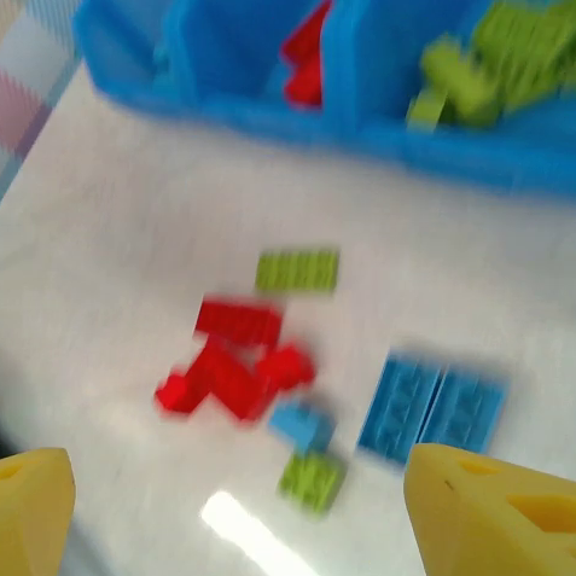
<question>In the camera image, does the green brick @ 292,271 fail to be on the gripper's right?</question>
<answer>no</answer>
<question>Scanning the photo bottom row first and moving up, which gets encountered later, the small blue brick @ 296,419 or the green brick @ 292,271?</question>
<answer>the green brick</answer>
